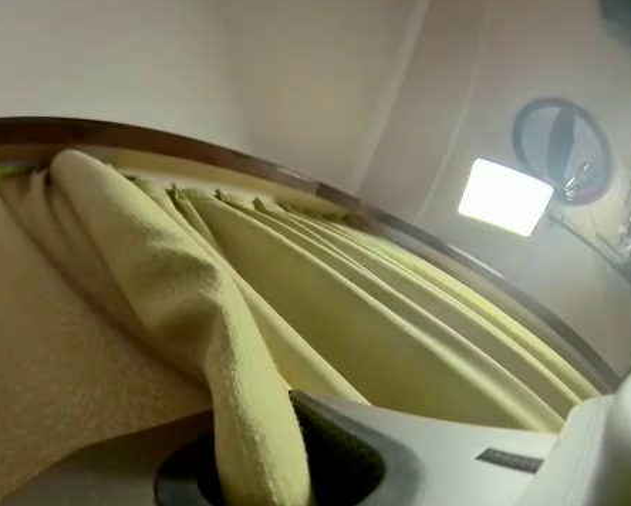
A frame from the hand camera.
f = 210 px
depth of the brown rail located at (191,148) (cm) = 63.6
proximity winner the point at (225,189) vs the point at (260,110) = point at (225,189)
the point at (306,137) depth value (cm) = 135.2
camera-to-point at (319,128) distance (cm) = 138.0
